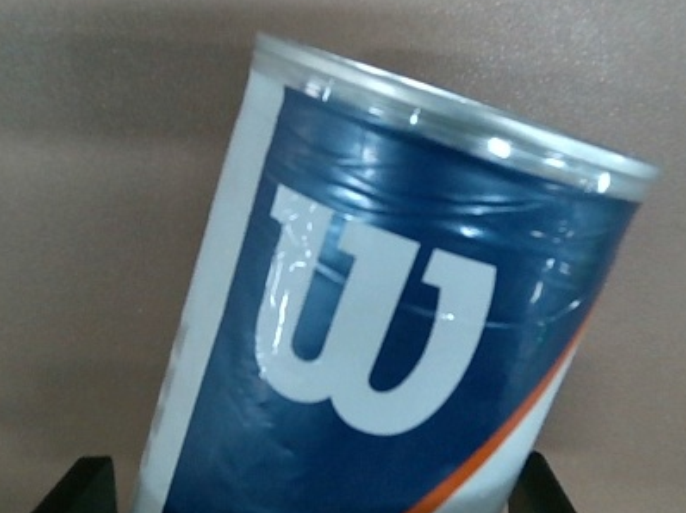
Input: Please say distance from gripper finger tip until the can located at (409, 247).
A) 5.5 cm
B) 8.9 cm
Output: B
